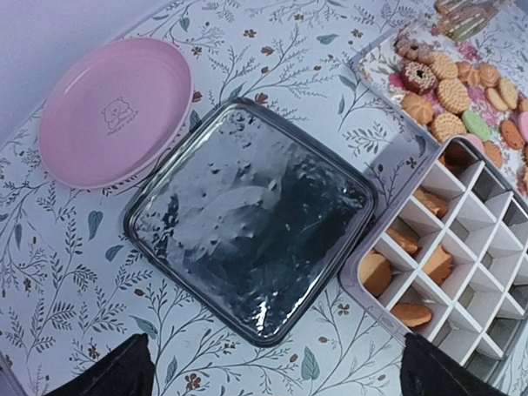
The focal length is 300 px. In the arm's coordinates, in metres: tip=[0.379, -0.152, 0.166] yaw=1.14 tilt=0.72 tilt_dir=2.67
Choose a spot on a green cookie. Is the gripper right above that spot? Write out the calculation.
Green cookie: pixel (474, 124)
Spot straight below the gripper: (270, 313)
Offset right in the picture ≈ 0.239 m
Offset up in the picture ≈ 0.194 m
Picture right, in the arm's axes = (cos(yaw), sin(yaw)) = (cos(1.14), sin(1.14)) = (0.418, 0.909)
Picture up, in the arm's axes = (-sin(yaw), cos(yaw)) = (-0.909, 0.418)
Move = offset right × picture right + offset up × picture up = 0.239 × (0.418, 0.909) + 0.194 × (-0.909, 0.418) = (-0.076, 0.298) m
Goal = tip + move = (0.379, -0.152) + (-0.076, 0.298) = (0.303, 0.146) m
Length of the move = √((-0.076)² + 0.298²) = 0.308 m
Lined up (within 0.02 m)? 0.308 ≥ 0.02, so no
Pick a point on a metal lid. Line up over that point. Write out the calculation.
Metal lid: pixel (254, 213)
Spot straight below the gripper: (270, 313)
Offset right in the picture ≈ -0.015 m
Offset up in the picture ≈ 0.090 m
Picture right, in the arm's axes = (cos(yaw), sin(yaw)) = (cos(1.14), sin(1.14)) = (0.418, 0.909)
Picture up, in the arm's axes = (-sin(yaw), cos(yaw)) = (-0.909, 0.418)
Move = offset right × picture right + offset up × picture up = -0.015 × (0.418, 0.909) + 0.090 × (-0.909, 0.418) = (-0.088, 0.024) m
Goal = tip + move = (0.379, -0.152) + (-0.088, 0.024) = (0.291, -0.128) m
Length of the move = √((-0.088)² + 0.024²) = 0.091 m
Lined up before moving (within 0.02 m)? 0.091 ≥ 0.02, so no
